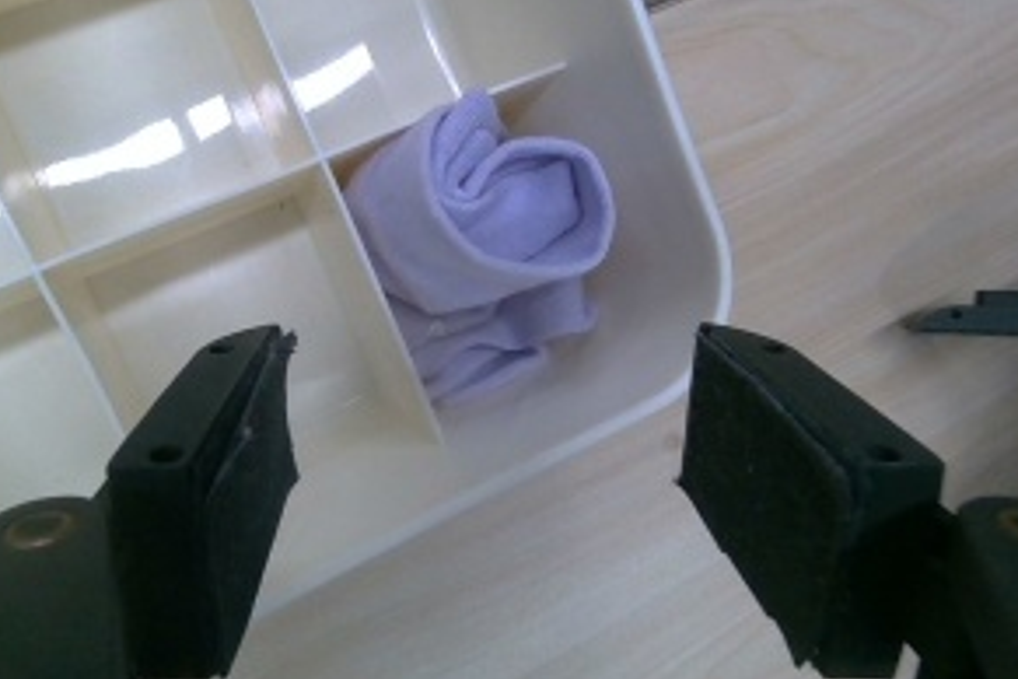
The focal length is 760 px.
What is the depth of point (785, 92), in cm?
23.9
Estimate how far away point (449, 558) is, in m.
0.214
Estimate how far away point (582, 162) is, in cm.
15.3
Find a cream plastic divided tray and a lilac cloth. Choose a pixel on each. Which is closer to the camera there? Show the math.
Cream plastic divided tray: at (33, 117), depth ~ 17.9 cm
Lilac cloth: at (481, 208), depth ~ 15.1 cm
Comparison: 15.1 < 17.9
Answer: lilac cloth
